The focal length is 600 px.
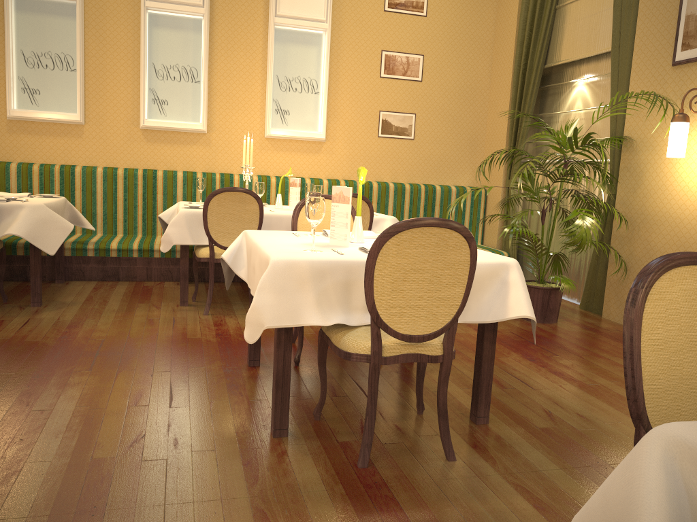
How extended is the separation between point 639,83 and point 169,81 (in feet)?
14.5

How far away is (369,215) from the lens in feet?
15.2

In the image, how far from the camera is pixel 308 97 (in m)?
6.60

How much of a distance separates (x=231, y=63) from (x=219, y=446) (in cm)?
484

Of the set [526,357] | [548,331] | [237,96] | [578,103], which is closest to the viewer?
[526,357]

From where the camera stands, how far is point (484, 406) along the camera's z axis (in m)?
2.72

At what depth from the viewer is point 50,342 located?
358 centimetres

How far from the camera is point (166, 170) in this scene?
20.2ft

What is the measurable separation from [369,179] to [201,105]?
1988mm

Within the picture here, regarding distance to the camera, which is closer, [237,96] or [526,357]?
[526,357]

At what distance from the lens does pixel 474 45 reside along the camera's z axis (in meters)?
6.95

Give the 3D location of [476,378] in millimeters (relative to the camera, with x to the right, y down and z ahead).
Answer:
(577, 534, 2731)

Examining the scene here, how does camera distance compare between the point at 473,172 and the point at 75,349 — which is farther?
the point at 473,172

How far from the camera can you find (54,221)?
172 inches

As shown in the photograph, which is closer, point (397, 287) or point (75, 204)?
point (397, 287)

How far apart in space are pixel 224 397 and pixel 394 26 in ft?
16.8

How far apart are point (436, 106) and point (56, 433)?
18.4 feet

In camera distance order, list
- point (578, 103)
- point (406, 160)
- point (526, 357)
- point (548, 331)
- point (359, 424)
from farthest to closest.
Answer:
1. point (406, 160)
2. point (578, 103)
3. point (548, 331)
4. point (526, 357)
5. point (359, 424)

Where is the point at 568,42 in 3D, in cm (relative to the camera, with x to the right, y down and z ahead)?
(214, -213, 587)

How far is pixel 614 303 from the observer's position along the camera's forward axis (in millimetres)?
5012

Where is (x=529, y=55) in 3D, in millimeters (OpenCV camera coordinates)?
(1903, -2168, 6356)

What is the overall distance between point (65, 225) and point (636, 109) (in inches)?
177

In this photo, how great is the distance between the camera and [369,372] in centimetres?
227
